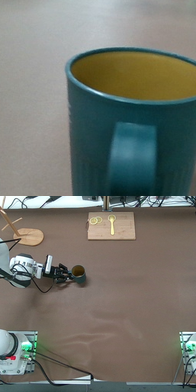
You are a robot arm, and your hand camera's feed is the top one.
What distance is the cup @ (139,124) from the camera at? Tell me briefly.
Somewhere near 12.1 centimeters.

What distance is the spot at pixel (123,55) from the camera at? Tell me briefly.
Somewhere near 18.9 centimeters.

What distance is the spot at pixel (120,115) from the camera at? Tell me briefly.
Somewhere near 12.2 centimeters.

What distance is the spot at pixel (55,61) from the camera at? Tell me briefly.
Somewhere near 44.6 centimeters.

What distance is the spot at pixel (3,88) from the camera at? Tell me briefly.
Somewhere near 35.8 centimeters.

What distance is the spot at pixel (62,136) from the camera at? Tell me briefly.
Somewhere near 27.1 centimeters.

